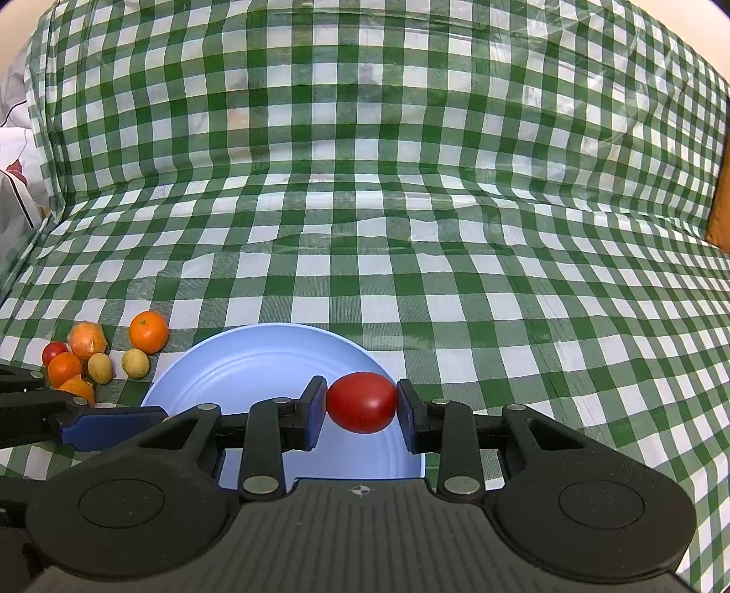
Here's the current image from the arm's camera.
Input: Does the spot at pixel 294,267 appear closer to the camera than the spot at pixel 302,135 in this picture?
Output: yes
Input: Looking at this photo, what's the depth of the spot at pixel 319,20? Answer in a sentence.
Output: The camera is 329mm from the spot at pixel 319,20.
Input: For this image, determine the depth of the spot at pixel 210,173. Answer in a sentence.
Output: The spot at pixel 210,173 sits about 441mm away.
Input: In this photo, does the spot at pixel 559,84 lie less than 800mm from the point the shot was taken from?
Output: yes
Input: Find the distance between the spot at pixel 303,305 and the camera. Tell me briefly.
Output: Close to 300mm.
